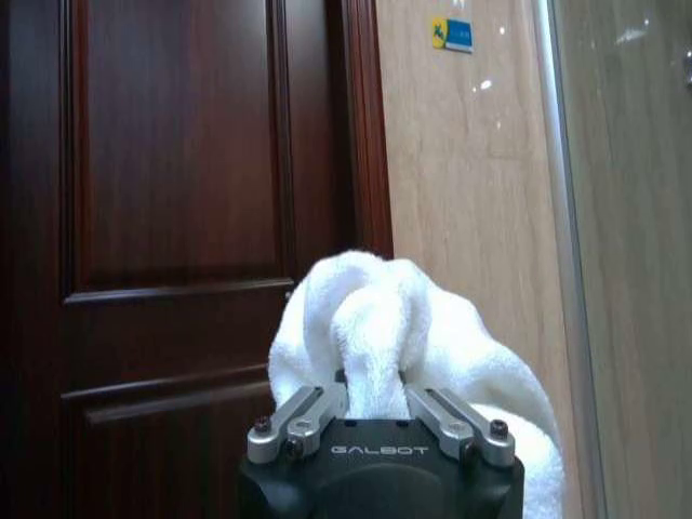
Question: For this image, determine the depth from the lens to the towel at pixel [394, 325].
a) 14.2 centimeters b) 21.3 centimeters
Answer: b)

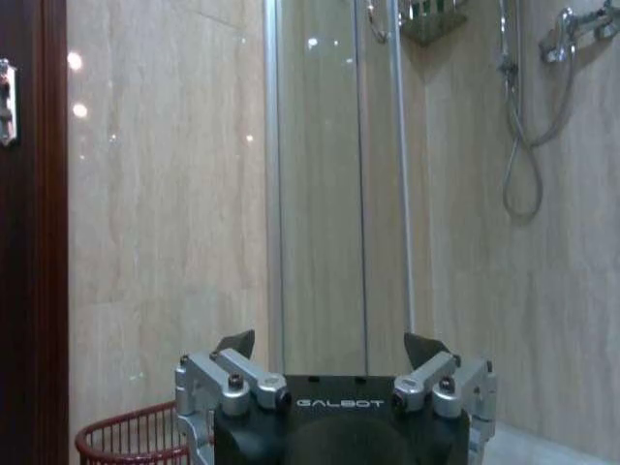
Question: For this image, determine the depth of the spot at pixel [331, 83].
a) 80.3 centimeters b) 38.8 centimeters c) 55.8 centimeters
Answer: a)

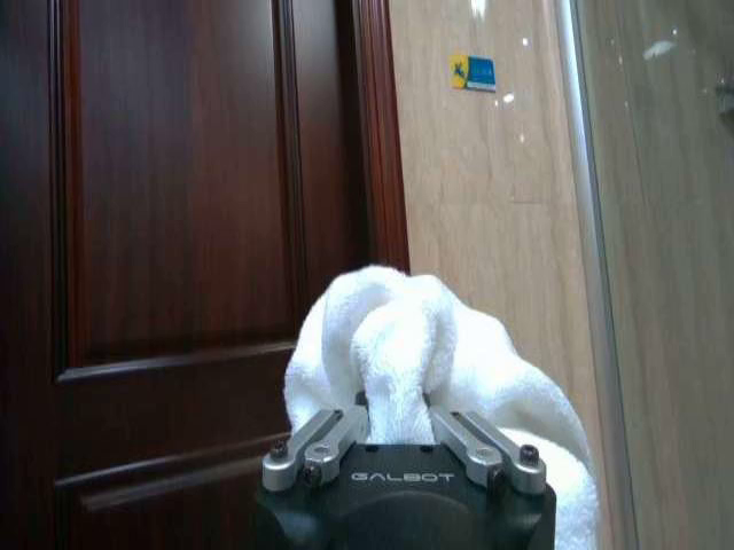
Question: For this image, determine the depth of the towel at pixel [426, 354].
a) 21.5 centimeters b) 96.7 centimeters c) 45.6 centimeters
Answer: a)

